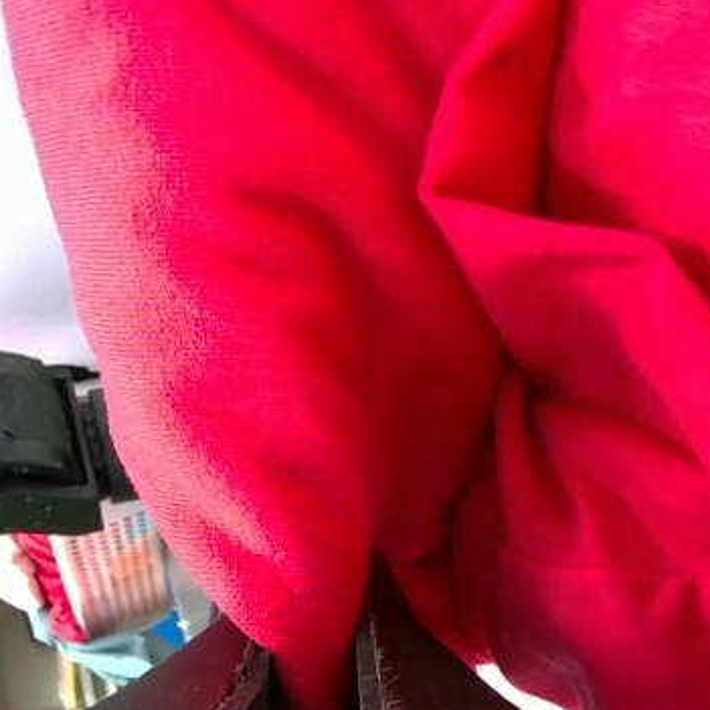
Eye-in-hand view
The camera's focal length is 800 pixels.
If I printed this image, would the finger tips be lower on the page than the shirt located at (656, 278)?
Yes.
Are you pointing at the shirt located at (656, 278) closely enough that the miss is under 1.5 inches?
No.
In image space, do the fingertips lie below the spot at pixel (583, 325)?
Yes.
